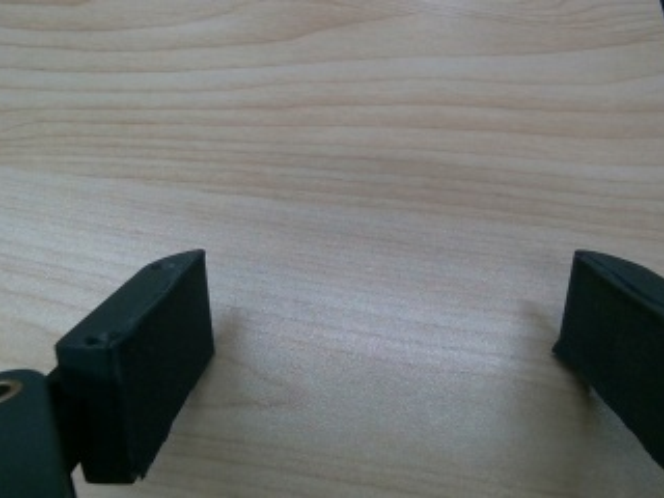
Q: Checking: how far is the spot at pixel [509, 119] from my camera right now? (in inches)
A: 5.3 in
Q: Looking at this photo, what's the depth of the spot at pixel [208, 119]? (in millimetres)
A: 138 mm
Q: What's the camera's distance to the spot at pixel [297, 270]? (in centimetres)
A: 11.3 cm
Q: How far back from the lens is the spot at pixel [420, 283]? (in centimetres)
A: 11.1 cm
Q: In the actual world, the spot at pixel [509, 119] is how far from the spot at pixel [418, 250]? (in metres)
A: 0.055 m
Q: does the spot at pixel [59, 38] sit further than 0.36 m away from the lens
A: no
